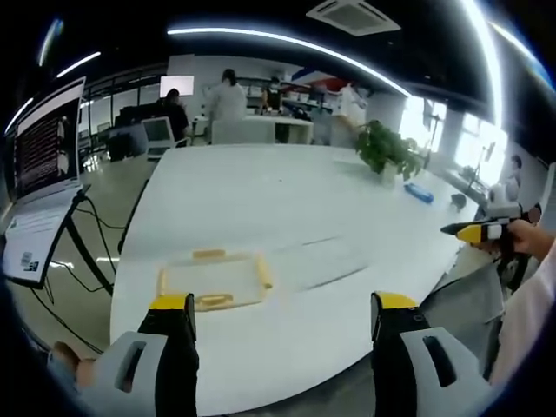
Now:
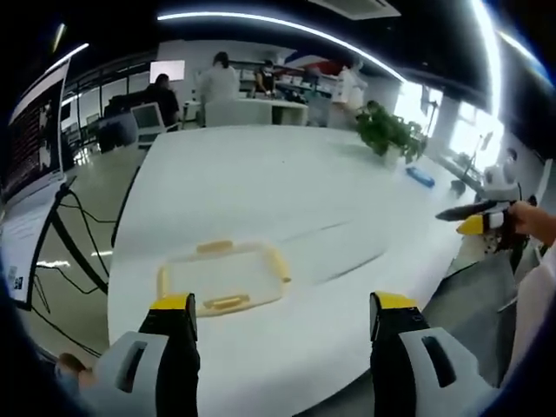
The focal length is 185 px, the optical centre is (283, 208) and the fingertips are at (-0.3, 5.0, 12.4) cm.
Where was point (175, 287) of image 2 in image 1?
[170, 285]
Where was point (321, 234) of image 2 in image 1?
[308, 248]
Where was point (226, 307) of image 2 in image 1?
[213, 303]
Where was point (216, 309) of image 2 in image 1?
[204, 305]
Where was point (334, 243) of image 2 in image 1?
[320, 256]
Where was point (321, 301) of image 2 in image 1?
[299, 306]
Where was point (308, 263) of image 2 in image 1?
[291, 273]
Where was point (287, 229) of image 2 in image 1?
[276, 242]
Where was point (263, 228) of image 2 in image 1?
[254, 240]
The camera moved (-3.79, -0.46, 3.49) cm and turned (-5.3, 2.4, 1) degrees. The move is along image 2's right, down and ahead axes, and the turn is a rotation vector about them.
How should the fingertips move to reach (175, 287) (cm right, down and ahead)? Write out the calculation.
Match in image 1: (170, 285)
Lens distortion: too large to triangulate
Estimated depth ≈ 22.4 cm
Right of the camera ≈ -16.2 cm
Down from the camera ≈ 11.8 cm
Offset = (right, down, depth) - fingertips = (-16.2, 11.8, 22.4) - (-0.3, 5.0, 12.4) = (-15.9, 6.8, 10.0) cm
Between the fingers? no
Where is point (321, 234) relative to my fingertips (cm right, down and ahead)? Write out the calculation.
Match in image 1: (308, 248)
Lens distortion: small
With the camera's turn undone = (308, 248) rotated by (5.3, -2.4, -1) degrees = (300, 230)
Shift in x = 300 - 321 = -21 px
Pixels from centre = 300 - 283 = 17 px
Depth = (focal length · move right - pixels from centre · move ahead) / shift = (185 · (-3.79) - 17 · 3.49) / (-21) = (-701.15 - 59.33) / (-21) = -760.48 / (-21) = 36.2 cm
Right of the camera ≈ 7.5 cm
Down from the camera ≈ 5.4 cm
Offset = (right, down, depth) - fingertips = (7.5, 5.4, 36.2) - (-0.3, 5.0, 12.4) = (7.8, 0.4, 23.8) cm
Between the fingers? no
